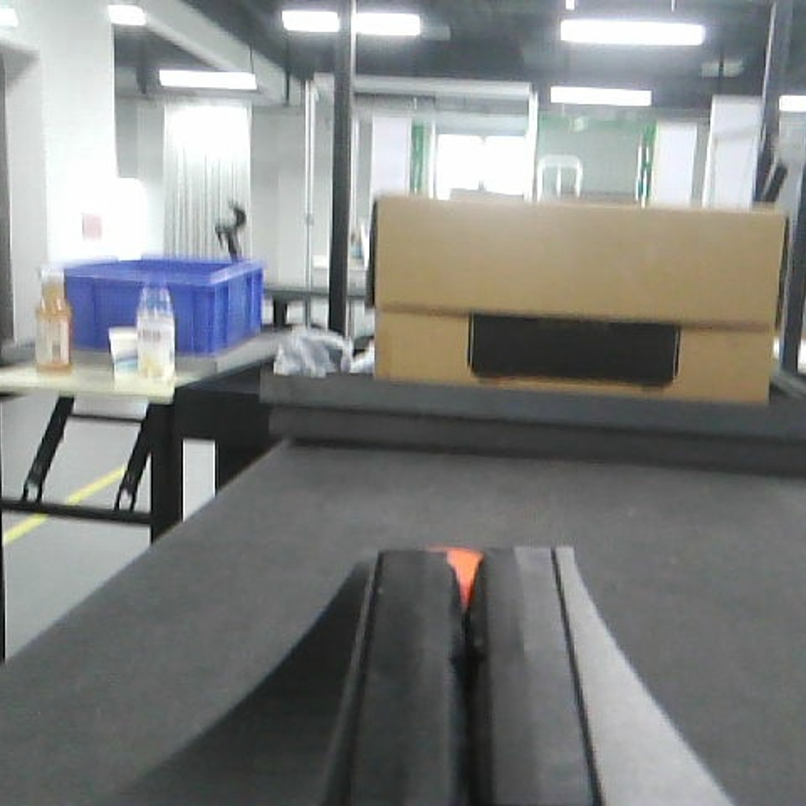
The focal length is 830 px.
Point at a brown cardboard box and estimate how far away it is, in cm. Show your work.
Position in the image: (561, 267)
Endpoints: (375, 290), (774, 307)
Apparent span = sqrt((774 - 375)^2 + (307 - 290)^2) = 399 px
Physical span ≈ 45.6 cm
Distance = focal length * physical span / apparent span = 830 * 45.6 / 399 = 94.9 cm
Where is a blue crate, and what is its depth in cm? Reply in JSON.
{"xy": [214, 293], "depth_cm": 160.6}
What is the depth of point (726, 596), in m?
0.606
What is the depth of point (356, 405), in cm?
96.1
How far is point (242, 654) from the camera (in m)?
0.500
